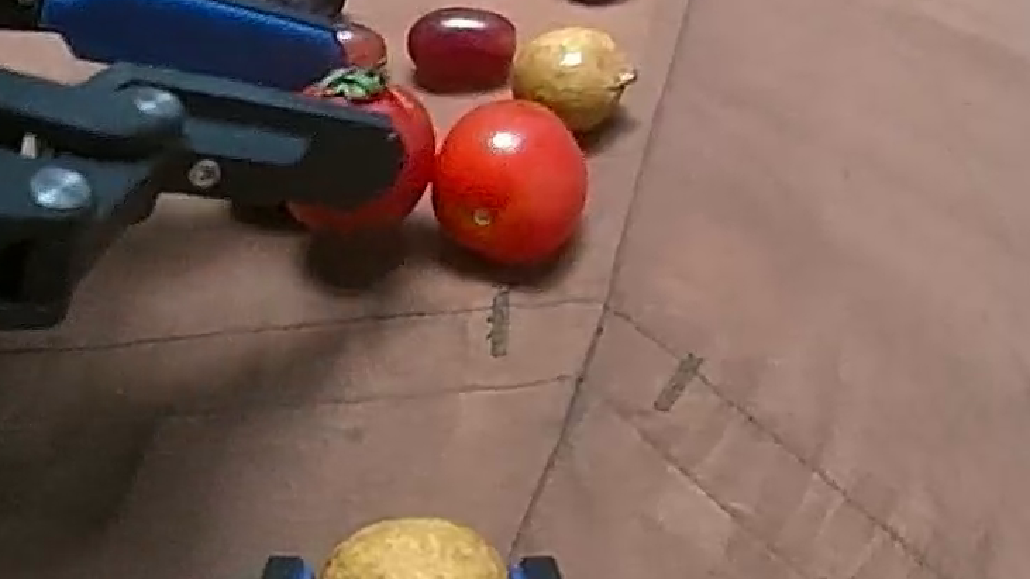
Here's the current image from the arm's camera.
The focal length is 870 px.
**How wide is the cherry tomato near (510, 165) where the fingers would close on it in cm? Leave out the unit.**
3.0

**Which is nearer to us in this shot, the brown cloth near (956, 388) or the tan round fruit near (572, 71)?**
brown cloth

